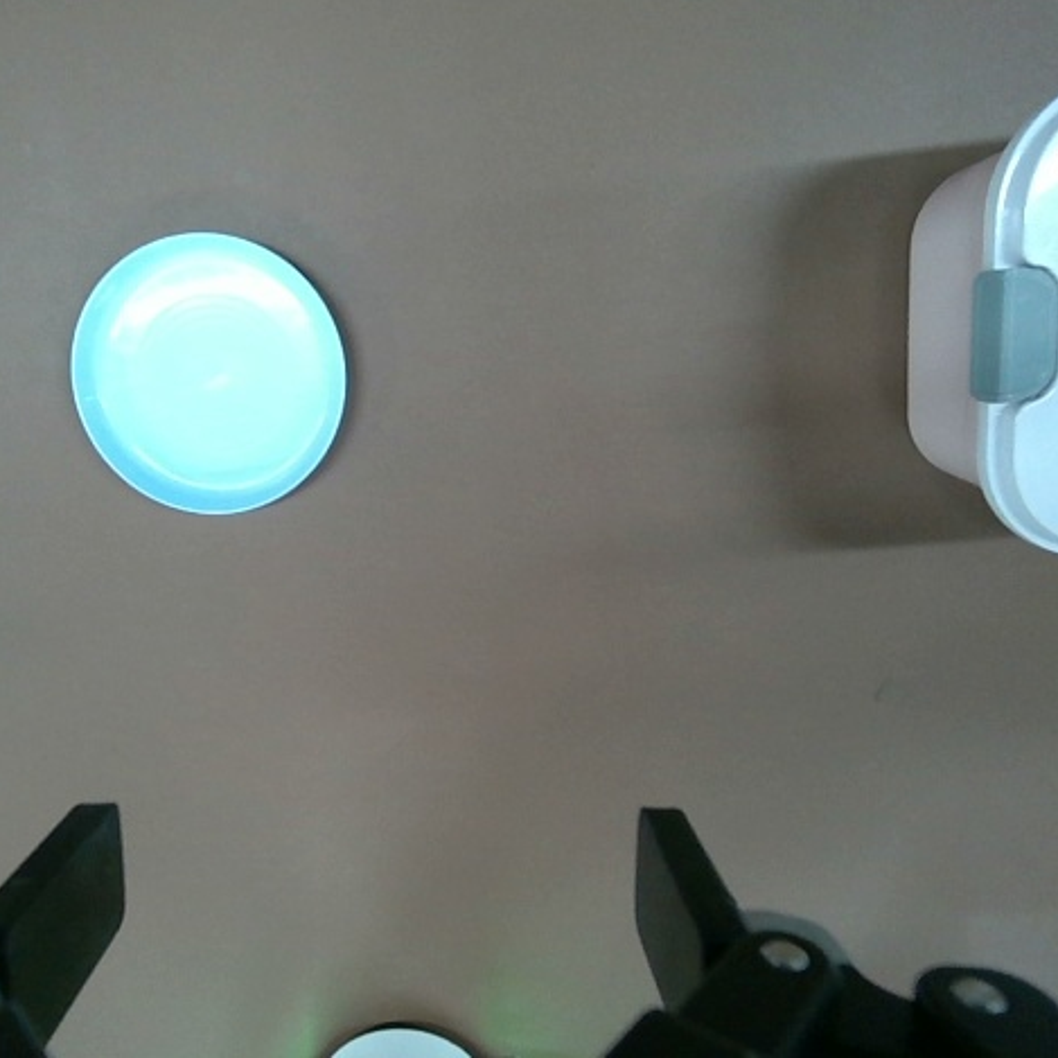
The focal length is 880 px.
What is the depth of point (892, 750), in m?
0.64
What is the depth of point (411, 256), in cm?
57.6
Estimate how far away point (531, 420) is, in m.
0.60
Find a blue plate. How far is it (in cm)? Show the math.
Location: (208, 359)
Edge pixels: (208, 233), (208, 513)
Apparent size = 513 − 233 = 280 px
Real size ≈ 18.5 cm
Depth = focal length × real size ÷ apparent size = 880 × 18.5 ÷ 280 = 58.1 cm
